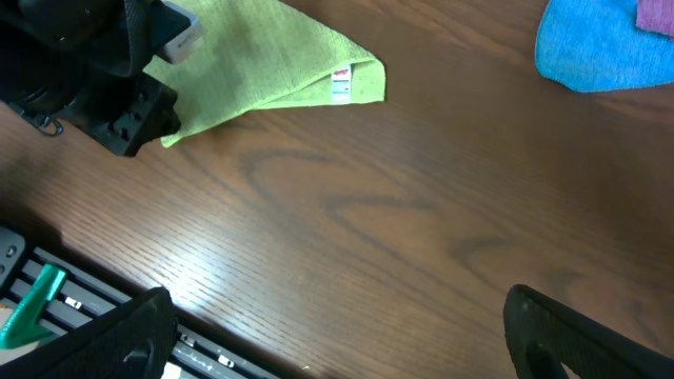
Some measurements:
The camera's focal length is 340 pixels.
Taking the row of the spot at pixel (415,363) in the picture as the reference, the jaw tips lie above it.
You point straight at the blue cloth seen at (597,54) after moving 282 millimetres right and 51 millimetres up.
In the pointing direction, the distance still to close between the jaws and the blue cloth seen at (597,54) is 322 millimetres.
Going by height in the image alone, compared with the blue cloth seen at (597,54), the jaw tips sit lower.
